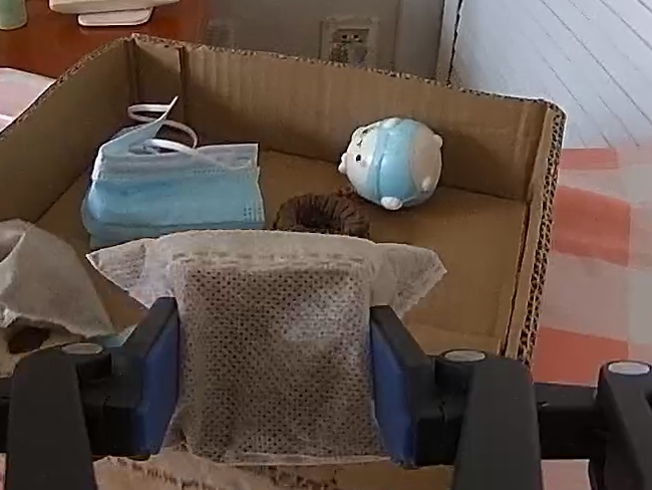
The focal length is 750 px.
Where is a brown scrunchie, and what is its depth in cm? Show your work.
Location: (322, 212)
Opposite edges: (277, 206), (367, 215)
Span in pixels = sqrt((367 - 277)**2 + (215 - 206)**2) = 90 px
Physical span ~ 4.4 cm
Distance = focal length * physical span / span in pixels = 750 * 4.4 / 90 = 36.7 cm
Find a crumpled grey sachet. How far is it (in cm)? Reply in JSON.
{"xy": [34, 276], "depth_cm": 28.6}
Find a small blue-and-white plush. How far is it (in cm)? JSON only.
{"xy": [393, 167], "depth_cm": 36.4}
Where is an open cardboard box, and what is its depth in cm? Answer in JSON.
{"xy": [543, 220], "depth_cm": 28.6}
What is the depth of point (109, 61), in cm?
42.1
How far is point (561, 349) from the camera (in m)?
0.318
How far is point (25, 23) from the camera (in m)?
0.743
